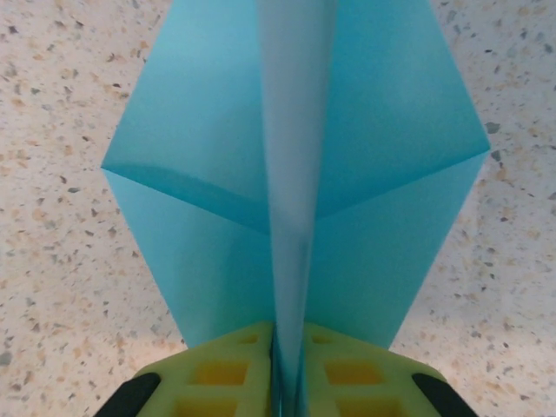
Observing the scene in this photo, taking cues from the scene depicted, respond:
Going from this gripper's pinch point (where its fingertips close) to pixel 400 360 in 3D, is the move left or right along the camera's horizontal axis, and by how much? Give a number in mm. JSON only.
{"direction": "right", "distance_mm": 22}

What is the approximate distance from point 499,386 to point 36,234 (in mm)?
156

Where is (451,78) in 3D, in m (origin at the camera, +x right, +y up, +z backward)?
(0.041, 0.032, -0.080)

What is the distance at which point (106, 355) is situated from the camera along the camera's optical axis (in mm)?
108

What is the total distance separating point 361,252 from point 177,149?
50 millimetres

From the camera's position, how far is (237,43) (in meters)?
0.076

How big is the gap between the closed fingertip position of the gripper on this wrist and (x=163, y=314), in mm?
41

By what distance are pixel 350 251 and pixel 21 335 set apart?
0.354ft

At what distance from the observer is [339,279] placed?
0.083 meters

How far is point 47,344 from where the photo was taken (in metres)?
0.108

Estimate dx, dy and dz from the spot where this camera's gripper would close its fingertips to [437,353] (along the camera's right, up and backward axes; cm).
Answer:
(4.9, -1.1, -1.5)

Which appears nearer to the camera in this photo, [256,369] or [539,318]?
[256,369]

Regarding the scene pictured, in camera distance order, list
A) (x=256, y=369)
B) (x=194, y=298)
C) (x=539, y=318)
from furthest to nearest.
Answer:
(x=539, y=318), (x=194, y=298), (x=256, y=369)

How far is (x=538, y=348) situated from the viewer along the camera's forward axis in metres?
0.108

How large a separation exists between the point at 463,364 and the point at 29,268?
0.467ft

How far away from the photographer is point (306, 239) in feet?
0.249

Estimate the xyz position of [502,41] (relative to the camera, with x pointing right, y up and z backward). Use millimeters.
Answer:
(69, 53, -104)

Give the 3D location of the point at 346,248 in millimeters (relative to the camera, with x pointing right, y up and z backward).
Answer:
(16, -9, -81)

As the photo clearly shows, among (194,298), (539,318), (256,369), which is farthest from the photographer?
(539,318)

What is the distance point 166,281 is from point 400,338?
0.245ft

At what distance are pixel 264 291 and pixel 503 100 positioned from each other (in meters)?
0.094

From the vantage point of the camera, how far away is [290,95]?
3.03 inches

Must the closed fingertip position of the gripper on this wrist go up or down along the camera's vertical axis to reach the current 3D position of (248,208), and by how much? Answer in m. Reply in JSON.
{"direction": "up", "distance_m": 0.035}

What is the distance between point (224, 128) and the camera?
0.258 feet

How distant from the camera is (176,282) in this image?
85mm

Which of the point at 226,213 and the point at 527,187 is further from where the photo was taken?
the point at 527,187
